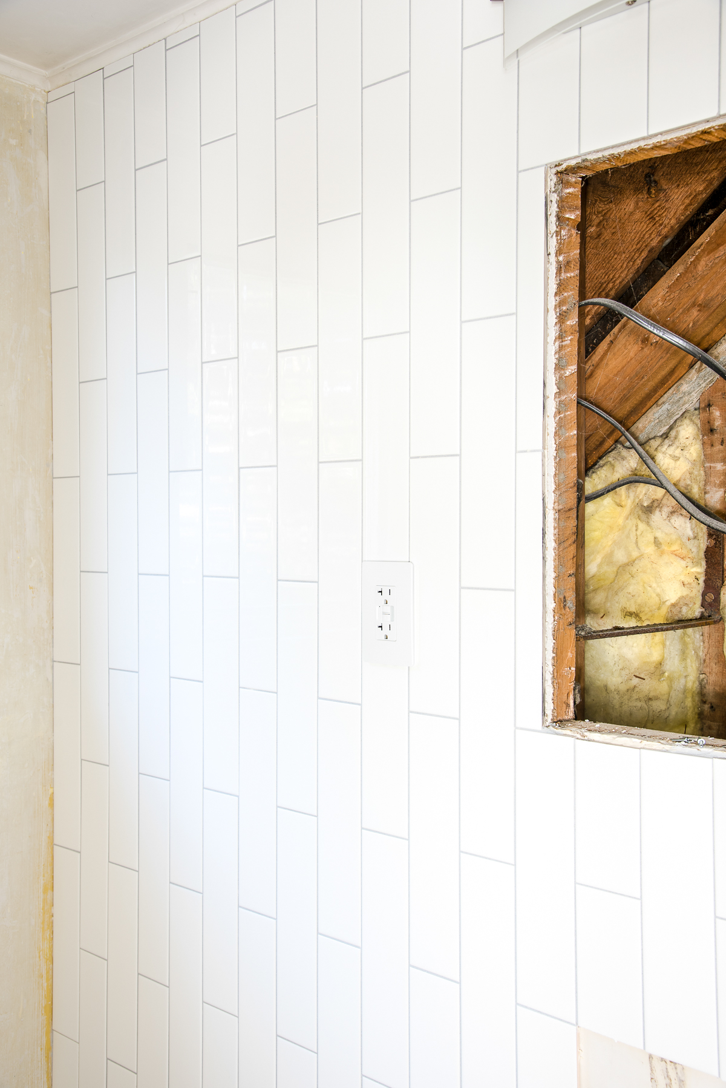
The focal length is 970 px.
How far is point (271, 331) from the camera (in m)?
1.29
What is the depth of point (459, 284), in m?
1.12
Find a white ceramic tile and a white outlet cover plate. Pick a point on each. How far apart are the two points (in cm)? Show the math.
White ceramic tile: at (547, 874), depth: about 105.8 cm
White outlet cover plate: at (403, 613), depth: about 115.9 cm
Offset in the image plane: about 31.5 cm
Depth offset = 115.9 - 105.8 = 10.1 cm
Distance = sqrt(offset in the image plane^2 + depth offset^2) = sqrt(31.5^2 + 10.1^2) = 33.1 cm
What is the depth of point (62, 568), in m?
1.56
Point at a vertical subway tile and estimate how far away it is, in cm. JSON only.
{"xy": [434, 325], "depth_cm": 113.7}
